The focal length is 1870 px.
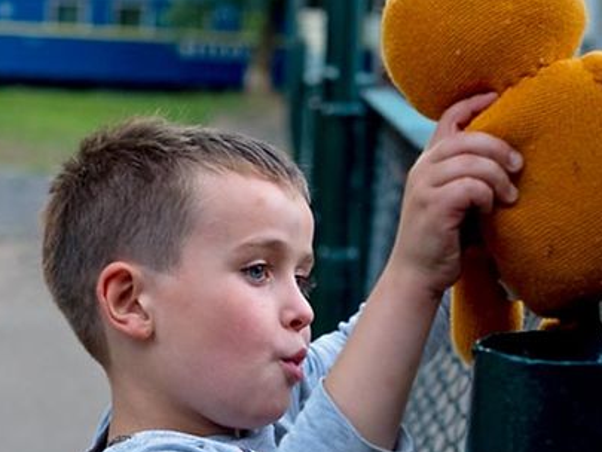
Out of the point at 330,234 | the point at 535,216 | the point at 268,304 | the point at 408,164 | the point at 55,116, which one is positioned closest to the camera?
the point at 535,216

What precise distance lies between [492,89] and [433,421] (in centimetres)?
208

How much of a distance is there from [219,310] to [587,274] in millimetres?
415

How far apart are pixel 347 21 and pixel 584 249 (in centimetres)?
398

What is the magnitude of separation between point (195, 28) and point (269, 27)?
1731 mm

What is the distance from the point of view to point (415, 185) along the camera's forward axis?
1.51m

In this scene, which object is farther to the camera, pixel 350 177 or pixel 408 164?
pixel 350 177

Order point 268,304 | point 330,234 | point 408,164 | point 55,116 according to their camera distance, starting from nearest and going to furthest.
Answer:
point 268,304, point 408,164, point 330,234, point 55,116

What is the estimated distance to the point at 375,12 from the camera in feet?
62.1

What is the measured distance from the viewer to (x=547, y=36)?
153cm

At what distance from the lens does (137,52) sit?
4343 centimetres

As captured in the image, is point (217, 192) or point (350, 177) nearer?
point (217, 192)

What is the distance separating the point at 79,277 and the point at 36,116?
101 feet

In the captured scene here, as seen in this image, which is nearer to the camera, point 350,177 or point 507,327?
point 507,327

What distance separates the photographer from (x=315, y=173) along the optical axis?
597 centimetres

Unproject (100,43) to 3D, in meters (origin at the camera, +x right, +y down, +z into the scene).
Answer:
(-4.65, -4.23, 43.39)

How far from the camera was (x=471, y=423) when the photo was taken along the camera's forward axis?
147cm

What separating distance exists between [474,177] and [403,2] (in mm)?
196

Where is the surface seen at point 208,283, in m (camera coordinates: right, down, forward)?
(-0.09, 0.05, 1.77)

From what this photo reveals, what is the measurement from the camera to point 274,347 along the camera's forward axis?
1.77 m

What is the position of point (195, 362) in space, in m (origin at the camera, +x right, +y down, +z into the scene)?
(-0.10, 0.13, 1.78)

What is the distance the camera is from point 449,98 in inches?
62.9

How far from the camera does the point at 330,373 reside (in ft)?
4.96
